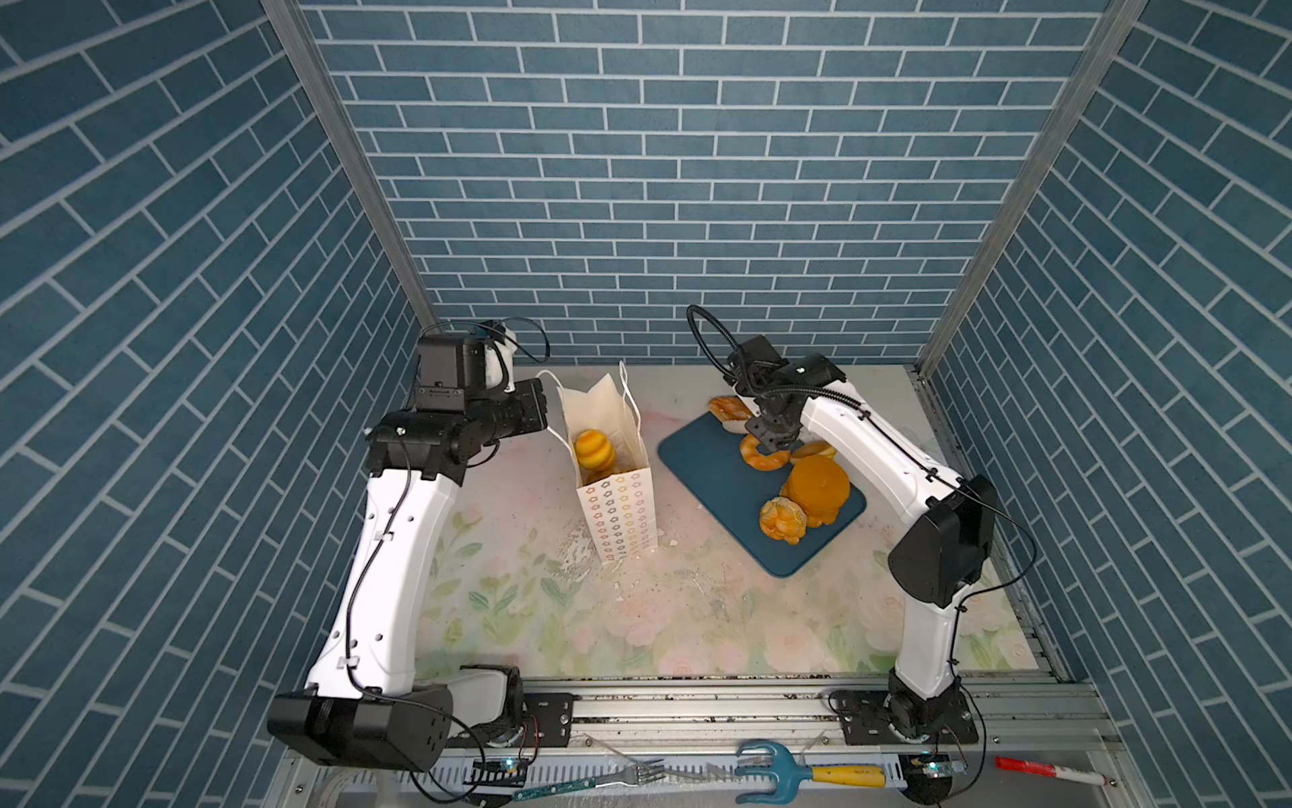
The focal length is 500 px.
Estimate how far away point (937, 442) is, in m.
1.112
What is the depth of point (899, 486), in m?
0.523
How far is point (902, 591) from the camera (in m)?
0.560
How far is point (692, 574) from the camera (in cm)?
90.7
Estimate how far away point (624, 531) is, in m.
0.827
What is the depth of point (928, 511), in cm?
48.9
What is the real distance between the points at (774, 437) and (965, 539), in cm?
31.1
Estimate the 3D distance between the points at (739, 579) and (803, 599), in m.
0.116
